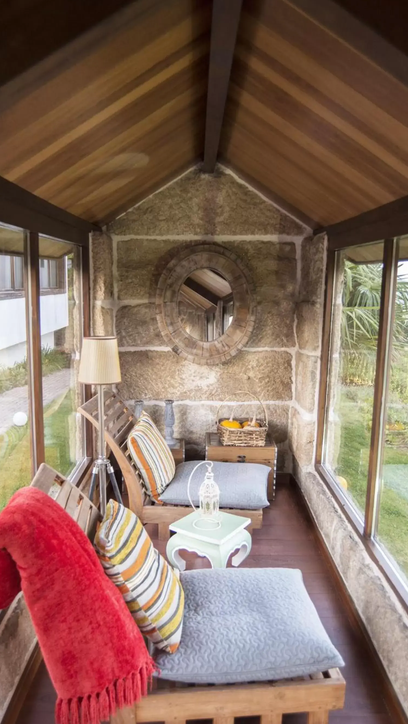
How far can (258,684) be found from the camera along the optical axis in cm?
198

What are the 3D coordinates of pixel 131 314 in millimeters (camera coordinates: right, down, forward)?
(-605, -392, 4592)

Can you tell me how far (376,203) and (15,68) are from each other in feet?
6.16

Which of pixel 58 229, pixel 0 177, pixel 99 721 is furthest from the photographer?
pixel 58 229

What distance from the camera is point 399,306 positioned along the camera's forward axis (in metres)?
2.63

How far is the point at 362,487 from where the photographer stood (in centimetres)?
315

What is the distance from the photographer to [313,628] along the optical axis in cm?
210

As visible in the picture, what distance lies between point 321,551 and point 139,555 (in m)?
1.78

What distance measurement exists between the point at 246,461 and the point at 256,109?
2.57 meters

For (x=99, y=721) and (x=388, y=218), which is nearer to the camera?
(x=99, y=721)

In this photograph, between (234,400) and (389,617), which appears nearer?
(389,617)

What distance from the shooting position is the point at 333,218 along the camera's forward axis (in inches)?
142

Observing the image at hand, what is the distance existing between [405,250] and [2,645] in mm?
2372

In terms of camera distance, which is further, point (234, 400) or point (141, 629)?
point (234, 400)

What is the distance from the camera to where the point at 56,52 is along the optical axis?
1440 millimetres

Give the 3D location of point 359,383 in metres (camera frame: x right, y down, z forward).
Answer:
(0.93, 0.13, 3.27)

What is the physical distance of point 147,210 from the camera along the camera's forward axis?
14.7ft

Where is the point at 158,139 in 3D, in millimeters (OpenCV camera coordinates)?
(-250, -1237, 3100)

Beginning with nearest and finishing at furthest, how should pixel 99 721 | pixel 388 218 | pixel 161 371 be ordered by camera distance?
pixel 99 721 → pixel 388 218 → pixel 161 371

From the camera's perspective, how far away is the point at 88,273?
411 centimetres

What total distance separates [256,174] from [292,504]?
2.50 metres

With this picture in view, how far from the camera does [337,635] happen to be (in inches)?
103

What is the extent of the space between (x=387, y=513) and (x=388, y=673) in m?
0.74
